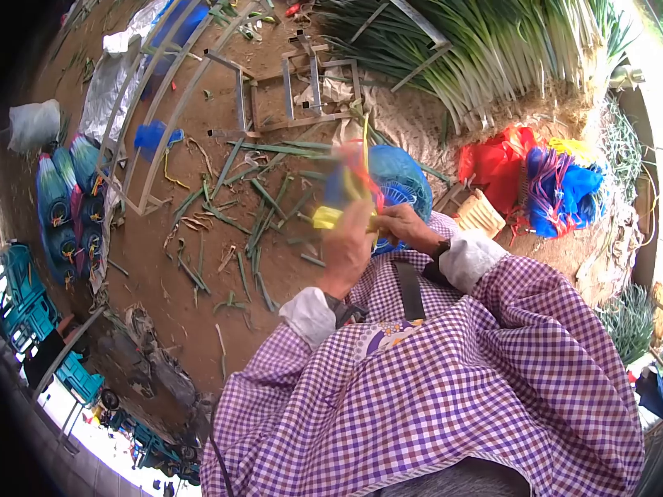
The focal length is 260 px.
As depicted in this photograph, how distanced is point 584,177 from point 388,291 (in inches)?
50.72

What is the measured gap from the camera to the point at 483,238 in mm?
353

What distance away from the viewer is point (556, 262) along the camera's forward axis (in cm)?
139.8

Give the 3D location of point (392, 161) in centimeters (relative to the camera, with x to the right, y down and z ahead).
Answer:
(14.5, -21.1, 57.9)

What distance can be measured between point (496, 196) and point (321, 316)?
134.2 centimetres

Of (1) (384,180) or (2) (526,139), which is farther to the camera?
(2) (526,139)

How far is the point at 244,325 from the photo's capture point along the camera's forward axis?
171.8cm

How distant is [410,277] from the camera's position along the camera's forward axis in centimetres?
41.7

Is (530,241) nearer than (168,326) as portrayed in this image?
Yes

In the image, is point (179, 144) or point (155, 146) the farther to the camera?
point (179, 144)

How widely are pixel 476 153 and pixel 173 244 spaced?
6.431ft

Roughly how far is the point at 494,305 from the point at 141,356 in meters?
2.448

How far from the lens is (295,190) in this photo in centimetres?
130.8

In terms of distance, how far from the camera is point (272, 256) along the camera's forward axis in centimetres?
148.6

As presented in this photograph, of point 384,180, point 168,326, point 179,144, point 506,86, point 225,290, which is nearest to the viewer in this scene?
point 384,180

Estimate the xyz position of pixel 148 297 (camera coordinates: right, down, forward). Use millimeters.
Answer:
(-1668, 443, 1832)

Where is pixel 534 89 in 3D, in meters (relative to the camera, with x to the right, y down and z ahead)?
(0.812, -0.662, 0.639)

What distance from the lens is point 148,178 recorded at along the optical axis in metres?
1.022

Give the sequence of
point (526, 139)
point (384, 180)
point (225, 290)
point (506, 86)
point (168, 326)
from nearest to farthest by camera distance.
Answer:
point (384, 180), point (506, 86), point (526, 139), point (225, 290), point (168, 326)

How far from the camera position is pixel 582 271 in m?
1.404

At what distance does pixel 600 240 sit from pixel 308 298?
248.0cm

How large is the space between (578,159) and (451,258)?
1.247m

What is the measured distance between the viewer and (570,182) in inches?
32.55
